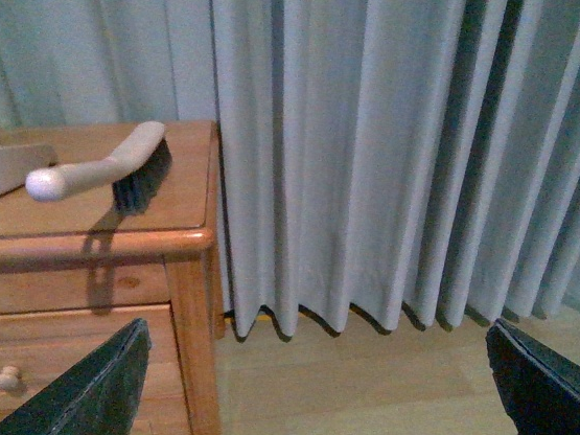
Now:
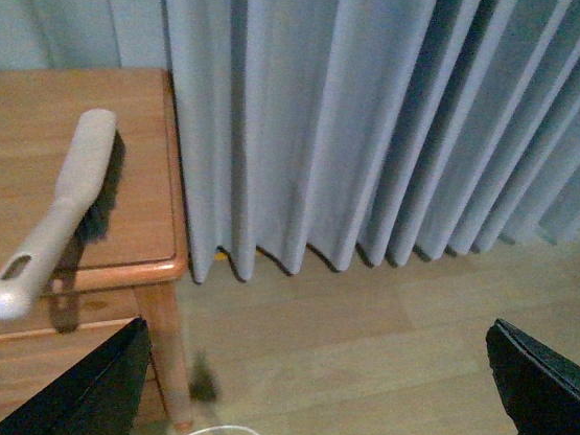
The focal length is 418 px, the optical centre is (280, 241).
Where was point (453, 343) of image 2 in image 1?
hidden
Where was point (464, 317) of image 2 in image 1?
hidden
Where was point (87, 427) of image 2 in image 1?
on the gripper
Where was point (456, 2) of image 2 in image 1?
[465, 81]
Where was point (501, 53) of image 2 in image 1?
[518, 124]
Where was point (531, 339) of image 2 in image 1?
on the gripper
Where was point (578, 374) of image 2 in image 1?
on the gripper
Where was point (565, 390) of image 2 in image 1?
on the gripper
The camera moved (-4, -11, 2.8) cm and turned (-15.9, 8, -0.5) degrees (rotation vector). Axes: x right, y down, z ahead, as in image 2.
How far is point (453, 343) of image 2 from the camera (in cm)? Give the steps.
In image 1: hidden, so can't triangulate
Depth by eye: about 95.1 cm
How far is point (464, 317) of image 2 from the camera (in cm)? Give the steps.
In image 1: hidden, so can't triangulate
Depth by eye: about 100.5 cm
